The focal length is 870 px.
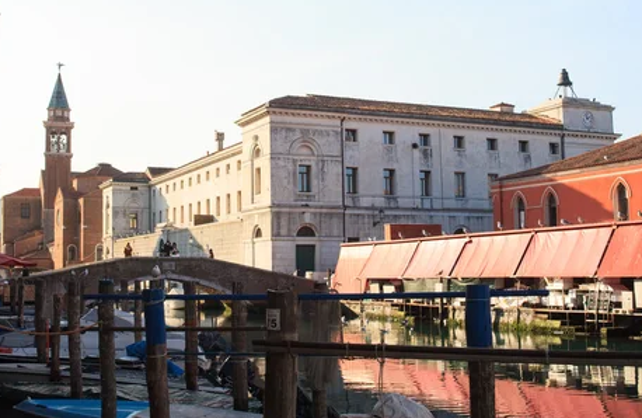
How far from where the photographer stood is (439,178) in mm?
41137

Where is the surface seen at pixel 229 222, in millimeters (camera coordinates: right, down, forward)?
(-4424, 640, 41643)

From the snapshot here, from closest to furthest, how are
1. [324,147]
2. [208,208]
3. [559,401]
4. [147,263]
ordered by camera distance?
[559,401] < [147,263] < [324,147] < [208,208]

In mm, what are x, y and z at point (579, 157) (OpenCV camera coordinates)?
(10062, -1996, 33955)

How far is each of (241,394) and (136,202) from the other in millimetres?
49355

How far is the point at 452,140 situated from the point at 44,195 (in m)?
35.5

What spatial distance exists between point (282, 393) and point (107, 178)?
6078 centimetres

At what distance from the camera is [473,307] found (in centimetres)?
495

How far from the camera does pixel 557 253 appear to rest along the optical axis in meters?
25.1

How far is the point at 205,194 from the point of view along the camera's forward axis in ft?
158

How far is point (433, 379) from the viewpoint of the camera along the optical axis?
15.9 metres

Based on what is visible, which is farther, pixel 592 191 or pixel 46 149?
pixel 46 149

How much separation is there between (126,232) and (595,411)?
1894 inches

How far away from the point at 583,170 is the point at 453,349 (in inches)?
1146

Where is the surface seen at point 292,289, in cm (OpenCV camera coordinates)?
(-20, 57, 609)

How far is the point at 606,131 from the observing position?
4557 centimetres

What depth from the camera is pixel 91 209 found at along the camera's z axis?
194 ft

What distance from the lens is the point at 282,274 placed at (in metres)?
32.1

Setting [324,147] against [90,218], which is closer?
[324,147]

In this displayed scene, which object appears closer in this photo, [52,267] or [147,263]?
[147,263]

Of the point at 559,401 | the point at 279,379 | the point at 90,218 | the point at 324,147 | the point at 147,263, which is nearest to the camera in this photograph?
the point at 279,379

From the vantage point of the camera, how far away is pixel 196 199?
49520 millimetres

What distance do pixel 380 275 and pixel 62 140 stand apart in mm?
38282
